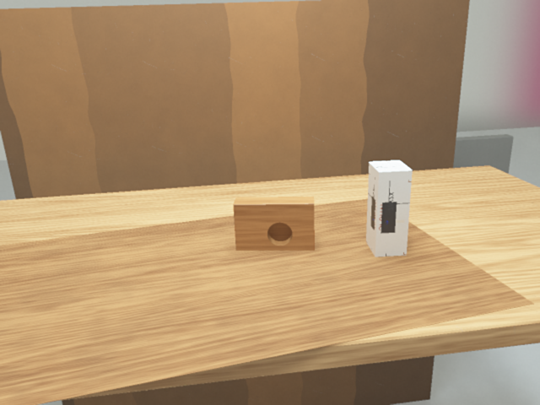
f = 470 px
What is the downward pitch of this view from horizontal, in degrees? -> 19 deg
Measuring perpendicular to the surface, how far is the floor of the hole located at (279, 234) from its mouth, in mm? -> 15 millimeters
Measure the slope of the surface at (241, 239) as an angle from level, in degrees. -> 90 deg
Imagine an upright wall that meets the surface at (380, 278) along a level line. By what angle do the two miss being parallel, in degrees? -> 90 deg
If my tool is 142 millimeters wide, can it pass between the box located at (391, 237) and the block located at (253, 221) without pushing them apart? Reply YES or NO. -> NO
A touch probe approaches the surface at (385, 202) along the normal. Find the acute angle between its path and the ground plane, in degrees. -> 0 deg
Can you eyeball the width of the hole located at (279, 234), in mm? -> 36 millimeters
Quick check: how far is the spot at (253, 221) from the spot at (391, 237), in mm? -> 192 millimeters
